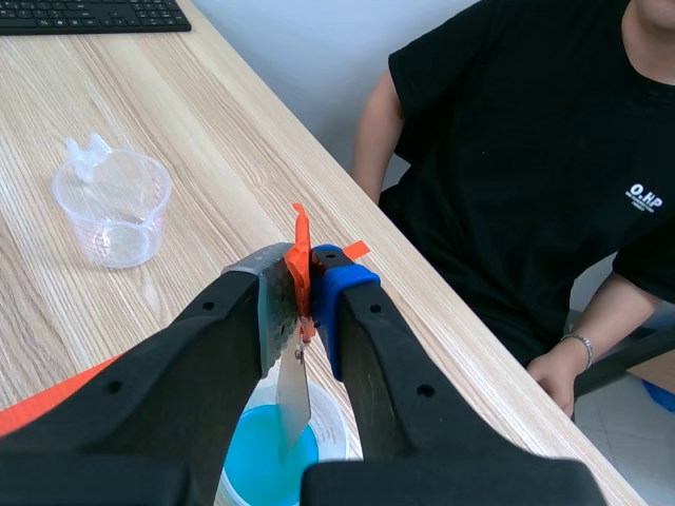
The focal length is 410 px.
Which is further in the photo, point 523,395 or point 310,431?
point 523,395

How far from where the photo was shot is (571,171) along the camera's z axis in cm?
59.3

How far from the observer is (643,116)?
534 millimetres

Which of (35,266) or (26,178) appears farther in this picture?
(26,178)

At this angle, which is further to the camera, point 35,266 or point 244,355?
point 35,266

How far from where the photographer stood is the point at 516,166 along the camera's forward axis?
24.59 inches

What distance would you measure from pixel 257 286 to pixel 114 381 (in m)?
0.041

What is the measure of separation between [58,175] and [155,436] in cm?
36.8

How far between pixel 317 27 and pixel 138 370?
0.876 meters

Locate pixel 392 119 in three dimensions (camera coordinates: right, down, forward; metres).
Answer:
(0.088, -0.239, 0.751)

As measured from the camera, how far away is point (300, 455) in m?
0.339

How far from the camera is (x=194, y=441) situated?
0.078 m

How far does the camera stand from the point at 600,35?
1.750 feet

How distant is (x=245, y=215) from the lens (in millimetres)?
499

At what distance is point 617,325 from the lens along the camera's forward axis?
0.699m

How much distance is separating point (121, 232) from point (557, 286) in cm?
66.6

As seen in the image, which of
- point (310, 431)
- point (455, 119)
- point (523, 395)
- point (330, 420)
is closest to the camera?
point (330, 420)

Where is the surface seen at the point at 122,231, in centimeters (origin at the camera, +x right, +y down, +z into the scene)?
(-18.9, -1.7, 34.9)

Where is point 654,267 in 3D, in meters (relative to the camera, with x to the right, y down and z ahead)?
(0.506, 0.027, 0.664)

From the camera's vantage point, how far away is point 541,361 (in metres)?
0.665

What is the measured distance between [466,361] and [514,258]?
0.258 metres

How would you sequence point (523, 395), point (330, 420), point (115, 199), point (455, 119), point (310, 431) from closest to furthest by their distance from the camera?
point (330, 420), point (310, 431), point (115, 199), point (523, 395), point (455, 119)

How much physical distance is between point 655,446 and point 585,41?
59.38 inches
